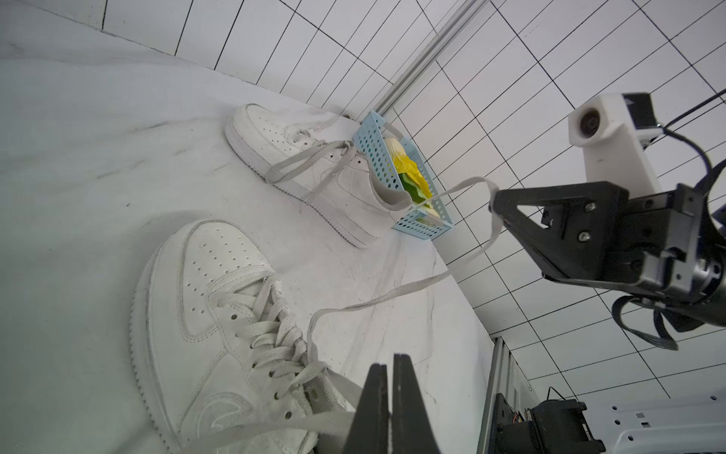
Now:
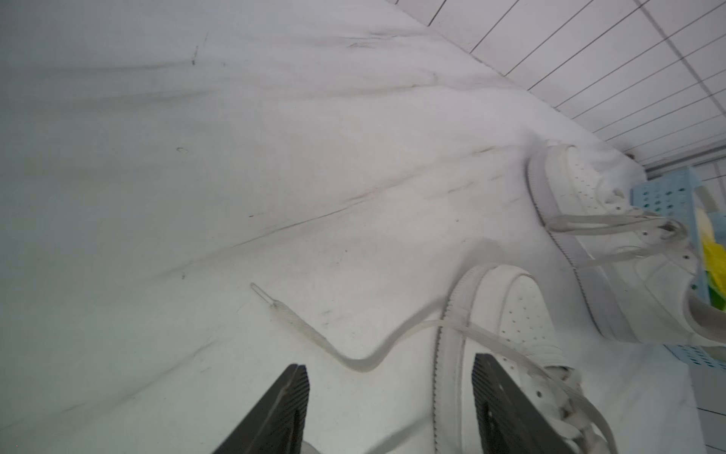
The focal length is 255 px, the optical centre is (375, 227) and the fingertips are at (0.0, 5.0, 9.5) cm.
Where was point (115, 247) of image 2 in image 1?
out of view
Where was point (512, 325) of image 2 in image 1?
[197, 274]
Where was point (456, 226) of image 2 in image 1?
[128, 211]
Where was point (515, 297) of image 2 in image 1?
[197, 246]
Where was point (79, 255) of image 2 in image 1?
out of view
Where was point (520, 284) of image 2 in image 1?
[202, 232]
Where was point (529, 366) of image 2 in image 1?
[219, 298]
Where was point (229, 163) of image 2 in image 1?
out of view
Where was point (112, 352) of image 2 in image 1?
out of view
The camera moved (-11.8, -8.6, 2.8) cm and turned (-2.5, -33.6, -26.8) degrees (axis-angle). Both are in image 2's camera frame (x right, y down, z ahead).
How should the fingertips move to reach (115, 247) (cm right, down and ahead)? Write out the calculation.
In image 1: out of view, so can't triangulate
Estimated depth: about 14.2 cm
Right of the camera: about -14.6 cm
Down from the camera: about 1.0 cm
From the fingertips = (right, down, depth) - fingertips = (-14.6, 1.0, 14.2) - (0.0, 5.0, 9.5) = (-14.6, -4.0, 4.7) cm
Between the fingers? no
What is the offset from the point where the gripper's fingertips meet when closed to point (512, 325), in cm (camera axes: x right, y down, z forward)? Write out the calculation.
In image 1: (197, 274)
Lens distortion: small
Without the rotation = (197, 274) rotated by (2.5, 33.6, 26.8) degrees = (366, 217)
Parallax in x = 366 - 512 = -146 px
Pixels from centre = 366 - 375 = -9 px
Depth = (focal length * move right - pixels from centre * move ahead) / parallax = (255 * (-11.8) - (-9) * 2.8) / (-146) = (-3009 - (-25.2)) / (-146) = -2983.8 / (-146) = 20.4 cm
Right of the camera: about 10.9 cm
Down from the camera: about 7.3 cm
From the fingertips = (right, down, depth) - fingertips = (10.9, 7.3, 20.4) - (0.0, 5.0, 9.5) = (10.9, 2.3, 10.9) cm
Between the fingers? no
